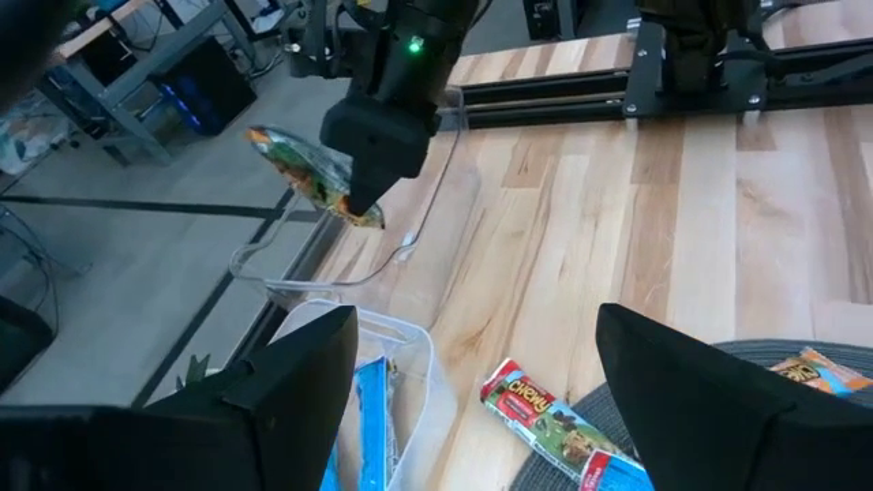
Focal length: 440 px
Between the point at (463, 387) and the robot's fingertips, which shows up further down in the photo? the point at (463, 387)
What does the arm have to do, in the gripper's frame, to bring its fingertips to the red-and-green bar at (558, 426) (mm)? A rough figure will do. right: 69, down: 156, forward: 140
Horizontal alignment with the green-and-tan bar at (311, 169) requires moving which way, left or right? left
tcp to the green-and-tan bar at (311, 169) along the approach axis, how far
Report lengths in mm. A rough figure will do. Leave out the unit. 223
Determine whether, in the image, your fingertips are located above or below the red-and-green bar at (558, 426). above
